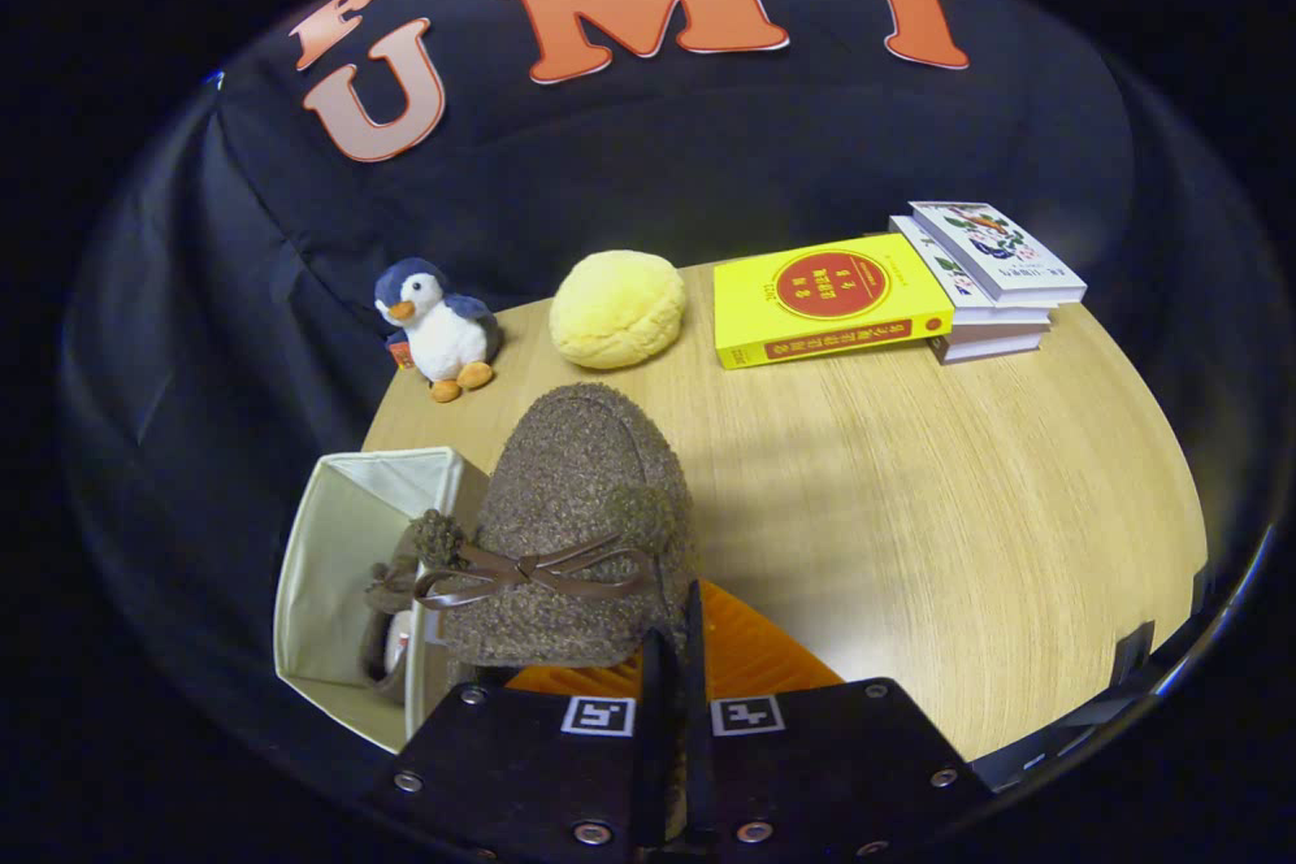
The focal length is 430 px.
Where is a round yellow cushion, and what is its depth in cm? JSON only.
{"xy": [620, 300], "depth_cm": 43.8}
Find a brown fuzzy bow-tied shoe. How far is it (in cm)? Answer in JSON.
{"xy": [563, 580], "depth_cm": 10.8}
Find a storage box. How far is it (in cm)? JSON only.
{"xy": [372, 489], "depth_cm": 33.2}
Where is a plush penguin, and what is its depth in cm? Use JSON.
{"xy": [447, 322], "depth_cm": 49.7}
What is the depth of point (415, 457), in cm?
27.2
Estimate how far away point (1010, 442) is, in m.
0.327
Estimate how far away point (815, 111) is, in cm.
41.6
